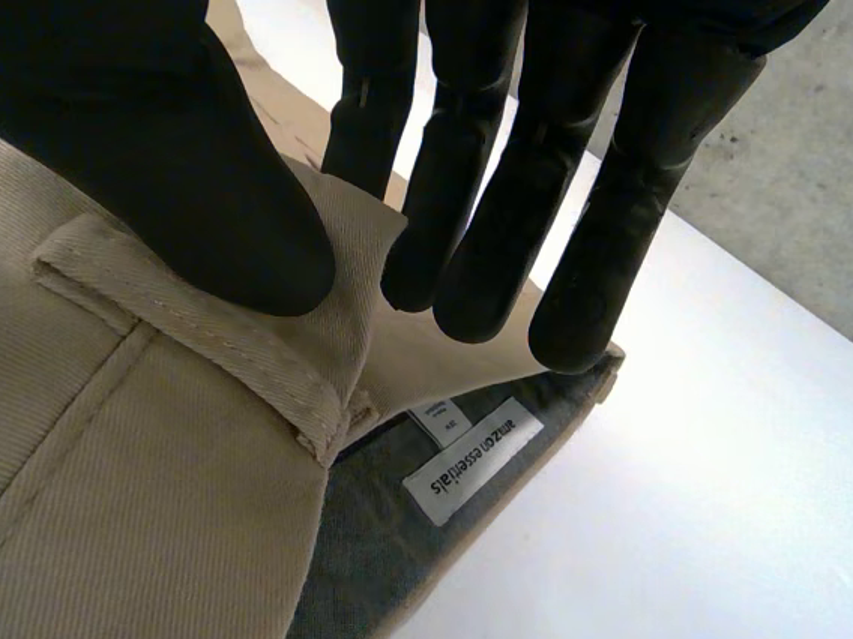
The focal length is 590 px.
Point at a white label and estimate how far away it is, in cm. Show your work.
Location: (458, 471)
Edges: (457, 442), (490, 476)
Apparent span = √((490 - 457)² + (476 - 442)²) = 47 px
Real span ≈ 1.6 cm
Distance = focal length · real span / apparent span = 590 · 1.6 / 47 = 20.1 cm
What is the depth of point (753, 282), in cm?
51.6
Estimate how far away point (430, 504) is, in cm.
17.7
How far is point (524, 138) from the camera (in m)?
0.12
